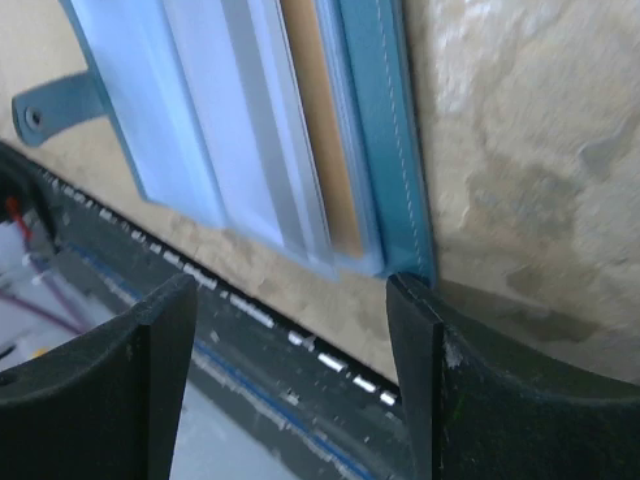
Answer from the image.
Prompt: distance from camera to the spot at (314, 462)?
Response: About 256 millimetres

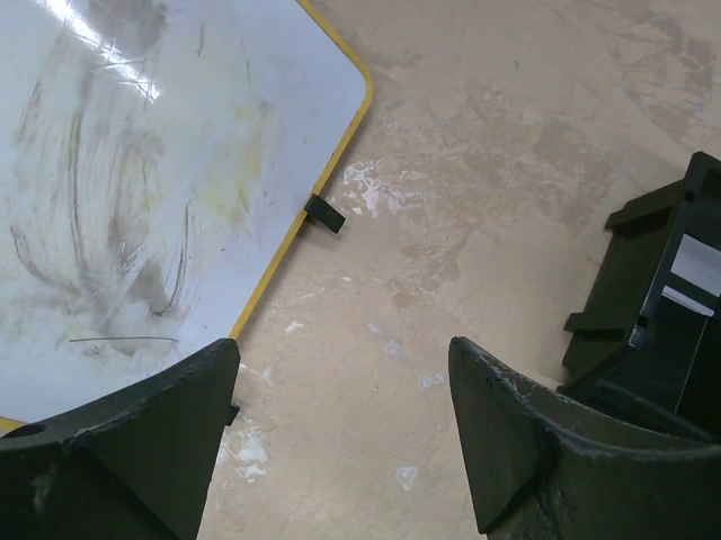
Prompt: distance from camera to the spot at (530, 44)?
Response: About 370 millimetres

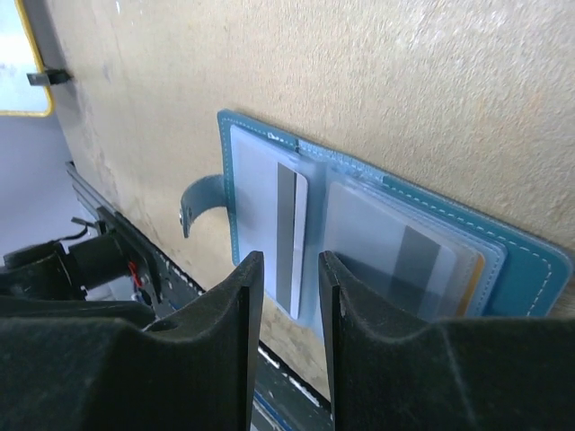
Prompt: distance from camera to the spot at (219, 295)?
Response: About 94 millimetres

